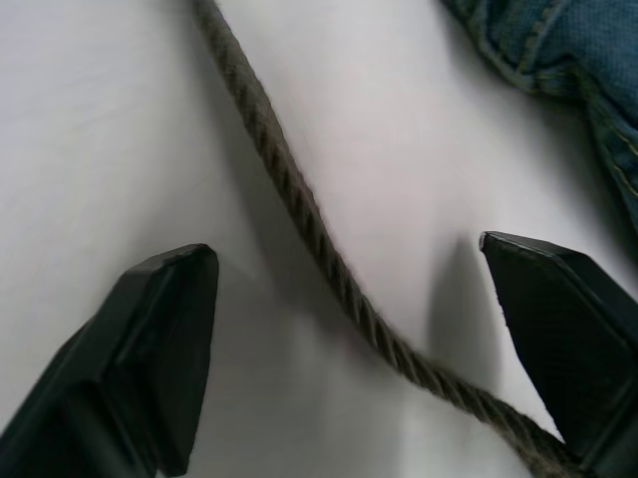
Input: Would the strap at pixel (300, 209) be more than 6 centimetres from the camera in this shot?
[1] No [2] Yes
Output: 2
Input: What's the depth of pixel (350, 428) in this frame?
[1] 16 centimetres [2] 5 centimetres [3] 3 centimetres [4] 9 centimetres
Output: 4
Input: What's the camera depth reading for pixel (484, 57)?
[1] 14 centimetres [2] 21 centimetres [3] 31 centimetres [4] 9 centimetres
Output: 1
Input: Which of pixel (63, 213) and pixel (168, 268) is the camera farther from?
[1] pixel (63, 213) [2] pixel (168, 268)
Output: 1
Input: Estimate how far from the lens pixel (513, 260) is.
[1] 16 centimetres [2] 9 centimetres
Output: 2
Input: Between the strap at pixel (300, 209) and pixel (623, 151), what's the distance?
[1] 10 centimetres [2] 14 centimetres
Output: 1
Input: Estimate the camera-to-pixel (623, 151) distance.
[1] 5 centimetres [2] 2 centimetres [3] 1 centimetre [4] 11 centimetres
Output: 4
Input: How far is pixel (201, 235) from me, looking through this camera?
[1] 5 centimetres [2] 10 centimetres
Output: 2
